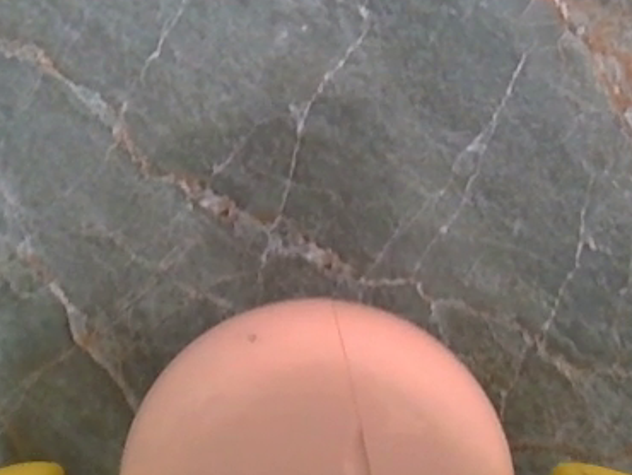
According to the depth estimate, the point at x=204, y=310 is 9.4 cm from the camera.
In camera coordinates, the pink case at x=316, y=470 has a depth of 7.6 cm.
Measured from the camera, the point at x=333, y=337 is 7.7 cm away.
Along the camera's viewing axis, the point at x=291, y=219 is 9.3 cm out.
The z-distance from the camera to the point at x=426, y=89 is 9.3 cm.
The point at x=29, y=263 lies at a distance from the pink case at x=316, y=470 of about 4.9 cm.
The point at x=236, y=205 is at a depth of 9.3 cm.
